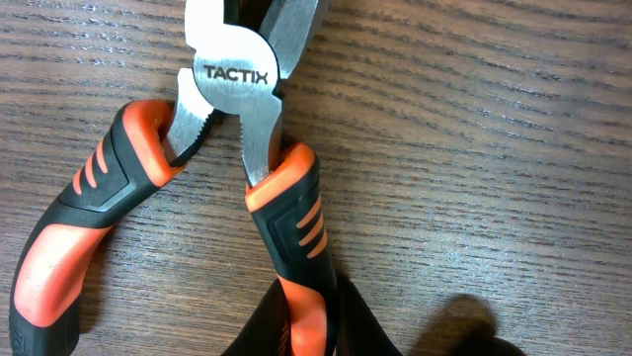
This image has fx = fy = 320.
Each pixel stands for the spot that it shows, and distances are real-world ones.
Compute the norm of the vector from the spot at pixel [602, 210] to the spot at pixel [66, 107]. 0.140m.
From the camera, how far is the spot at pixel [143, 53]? 0.072m.
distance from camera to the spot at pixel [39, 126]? 0.078m.
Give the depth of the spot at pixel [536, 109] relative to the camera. 0.076m.
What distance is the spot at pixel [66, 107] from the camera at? 0.076m.
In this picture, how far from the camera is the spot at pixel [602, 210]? 0.086m.
